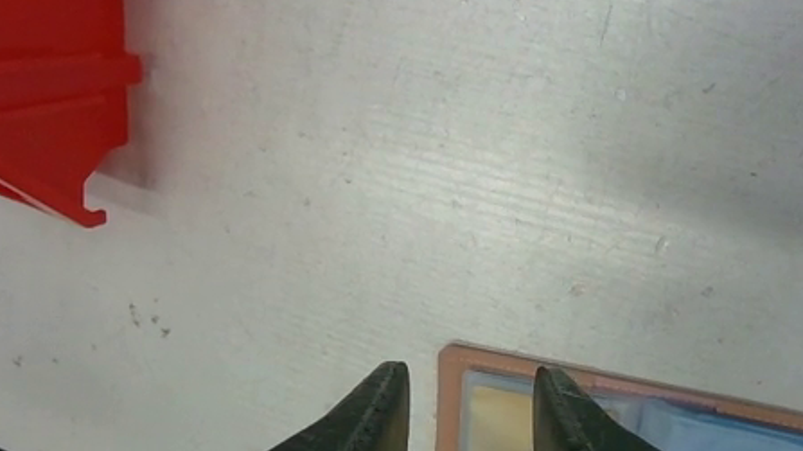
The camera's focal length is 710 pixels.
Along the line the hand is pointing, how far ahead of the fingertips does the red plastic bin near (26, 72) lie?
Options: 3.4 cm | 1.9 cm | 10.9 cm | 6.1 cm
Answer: 10.9 cm
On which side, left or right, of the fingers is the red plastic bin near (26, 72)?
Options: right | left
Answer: left
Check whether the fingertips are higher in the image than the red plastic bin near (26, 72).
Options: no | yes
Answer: no
